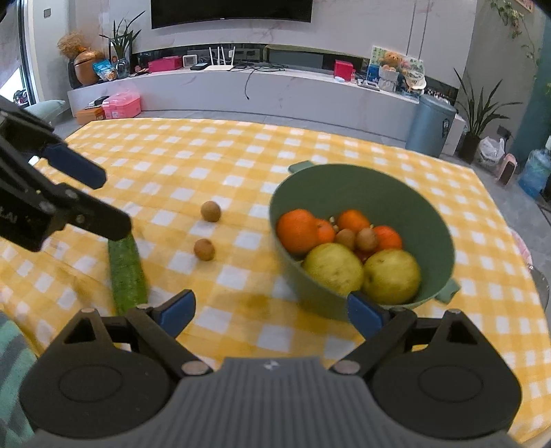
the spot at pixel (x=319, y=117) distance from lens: 159.5 cm
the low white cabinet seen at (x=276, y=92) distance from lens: 152.6 cm
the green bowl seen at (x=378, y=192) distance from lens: 30.7 cm
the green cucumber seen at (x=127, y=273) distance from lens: 23.3 cm
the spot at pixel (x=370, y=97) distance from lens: 141.4 cm
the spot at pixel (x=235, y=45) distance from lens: 152.2 cm
